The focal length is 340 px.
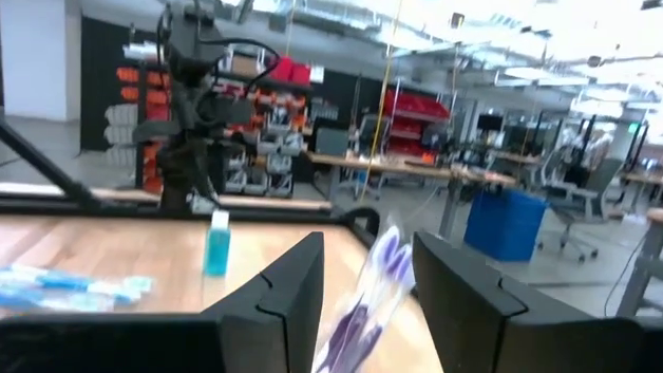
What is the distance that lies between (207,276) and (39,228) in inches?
11.90

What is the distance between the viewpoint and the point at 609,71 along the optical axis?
493.8cm

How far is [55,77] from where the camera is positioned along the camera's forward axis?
14.775 ft

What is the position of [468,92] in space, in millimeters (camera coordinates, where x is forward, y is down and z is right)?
(5351, -1491, 2171)

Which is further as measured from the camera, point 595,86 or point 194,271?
point 595,86

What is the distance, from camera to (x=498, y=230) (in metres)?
3.03

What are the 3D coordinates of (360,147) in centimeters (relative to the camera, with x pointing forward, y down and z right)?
(311.3, -35.7, 26.6)

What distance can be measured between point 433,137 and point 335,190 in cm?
241.3

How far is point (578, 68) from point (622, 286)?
357.8cm

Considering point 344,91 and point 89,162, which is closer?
point 89,162

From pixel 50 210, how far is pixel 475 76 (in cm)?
574.8

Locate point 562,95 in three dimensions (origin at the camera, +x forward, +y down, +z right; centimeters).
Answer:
(520.3, -141.3, 359.1)

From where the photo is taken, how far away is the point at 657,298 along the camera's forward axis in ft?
7.21

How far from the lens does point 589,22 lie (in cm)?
428.7

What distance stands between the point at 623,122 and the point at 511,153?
5.272 ft

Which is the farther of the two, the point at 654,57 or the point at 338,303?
the point at 654,57

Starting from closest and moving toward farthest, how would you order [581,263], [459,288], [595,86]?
[459,288] → [581,263] → [595,86]

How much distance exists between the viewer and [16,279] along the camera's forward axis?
39.9 centimetres

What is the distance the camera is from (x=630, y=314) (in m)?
2.08

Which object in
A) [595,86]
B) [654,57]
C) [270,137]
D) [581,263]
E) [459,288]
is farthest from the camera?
[595,86]

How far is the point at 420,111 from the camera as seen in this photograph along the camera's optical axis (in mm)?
4771

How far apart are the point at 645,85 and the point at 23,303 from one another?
696.2cm

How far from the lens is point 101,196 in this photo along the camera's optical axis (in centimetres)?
68.3
